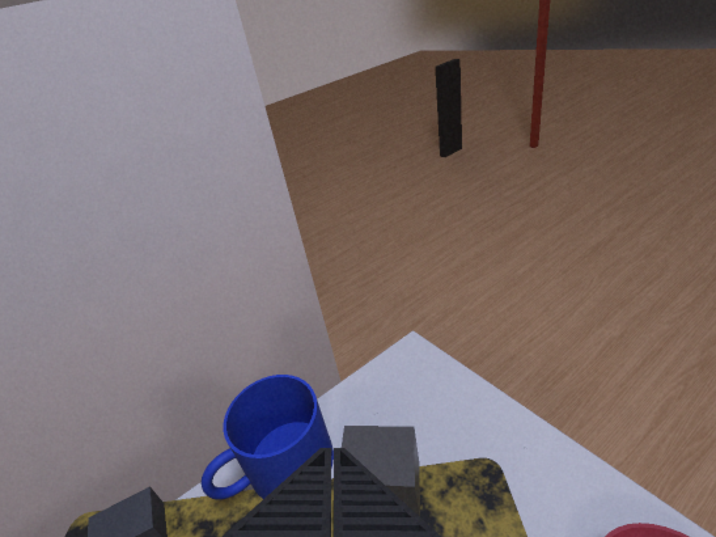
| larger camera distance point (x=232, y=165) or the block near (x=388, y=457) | point (x=232, y=165) |
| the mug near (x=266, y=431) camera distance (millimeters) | 453 |
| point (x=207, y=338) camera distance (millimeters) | 708 |
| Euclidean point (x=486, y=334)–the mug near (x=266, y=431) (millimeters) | 1072 |
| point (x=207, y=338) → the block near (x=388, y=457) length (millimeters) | 452 |
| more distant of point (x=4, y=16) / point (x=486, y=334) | point (x=486, y=334) |
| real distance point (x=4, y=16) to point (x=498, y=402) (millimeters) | 650 |
